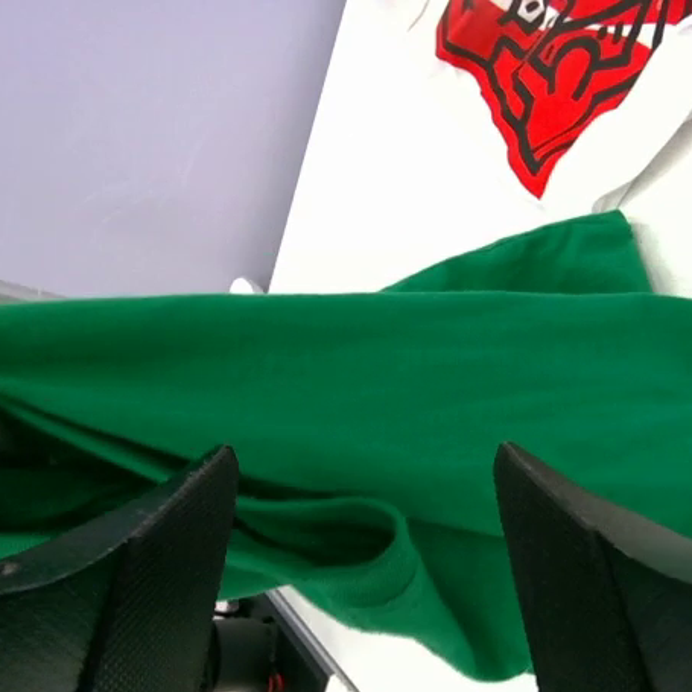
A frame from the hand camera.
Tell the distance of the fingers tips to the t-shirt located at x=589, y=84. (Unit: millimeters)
324

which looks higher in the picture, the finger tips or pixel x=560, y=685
the finger tips

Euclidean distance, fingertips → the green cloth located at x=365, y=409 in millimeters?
46

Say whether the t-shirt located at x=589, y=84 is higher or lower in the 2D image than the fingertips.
higher

